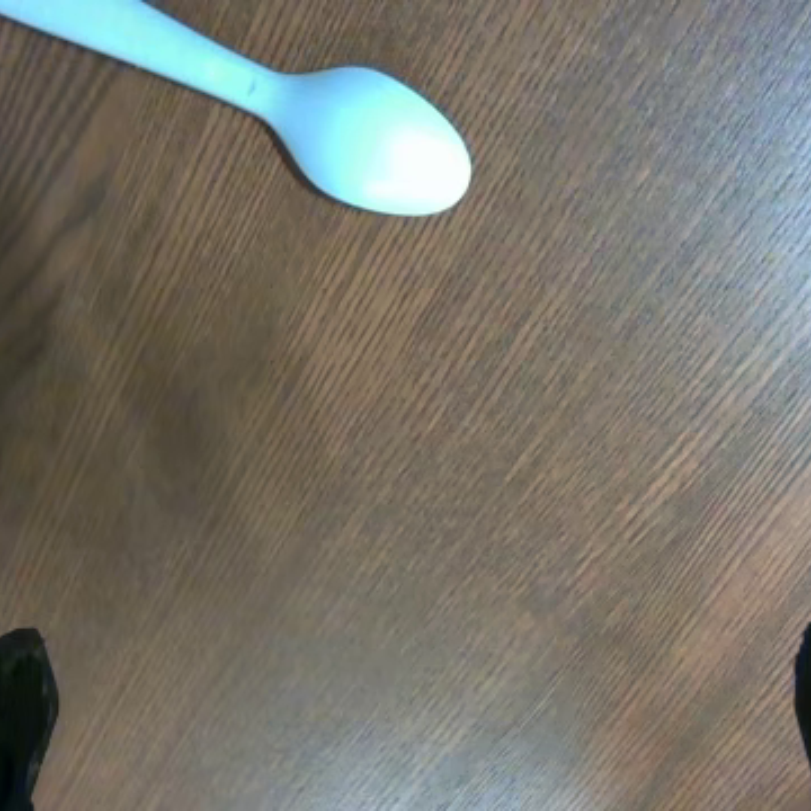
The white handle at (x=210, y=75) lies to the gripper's left.
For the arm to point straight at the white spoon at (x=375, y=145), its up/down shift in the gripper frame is 2 in up.
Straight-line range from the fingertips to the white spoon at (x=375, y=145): 6 in.
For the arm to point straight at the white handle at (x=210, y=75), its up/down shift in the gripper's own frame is 3 in up.
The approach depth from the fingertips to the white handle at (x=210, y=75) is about 6 in.
